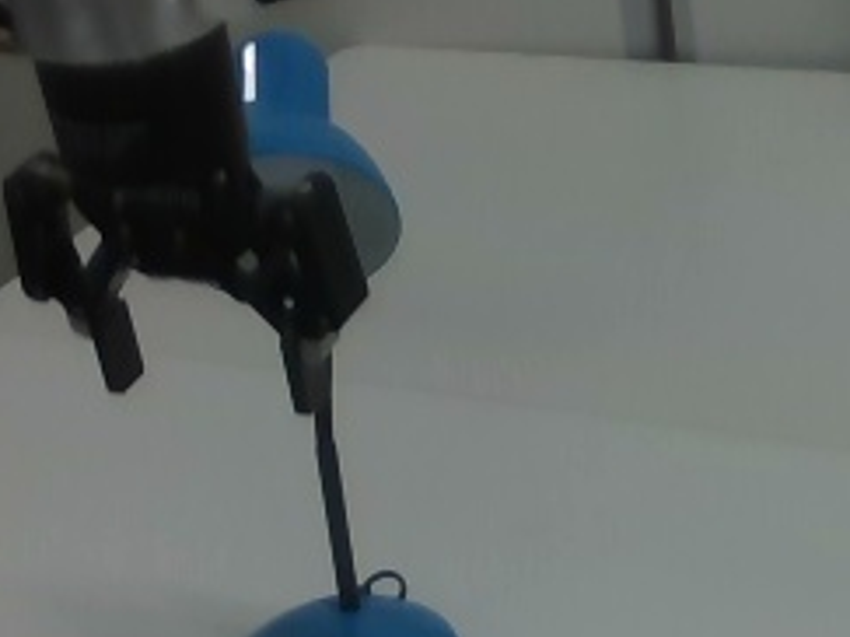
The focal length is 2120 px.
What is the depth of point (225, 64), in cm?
82.9
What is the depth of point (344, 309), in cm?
86.5
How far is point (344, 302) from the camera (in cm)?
86.6
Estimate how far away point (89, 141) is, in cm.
81.9
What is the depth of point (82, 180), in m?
0.834
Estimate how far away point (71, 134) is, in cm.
82.1
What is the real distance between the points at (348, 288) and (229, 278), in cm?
4.8
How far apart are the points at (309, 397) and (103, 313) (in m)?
0.099
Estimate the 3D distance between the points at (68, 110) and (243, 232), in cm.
8.3
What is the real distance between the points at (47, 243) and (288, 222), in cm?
12.1
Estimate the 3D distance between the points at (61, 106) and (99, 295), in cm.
10.3
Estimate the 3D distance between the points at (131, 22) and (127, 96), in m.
0.032
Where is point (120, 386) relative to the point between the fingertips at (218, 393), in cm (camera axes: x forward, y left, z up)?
0.5, 4.4, 0.3
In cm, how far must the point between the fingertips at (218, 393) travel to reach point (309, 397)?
5.1
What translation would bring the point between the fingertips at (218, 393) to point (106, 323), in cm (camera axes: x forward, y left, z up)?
-1.0, 4.6, 2.9
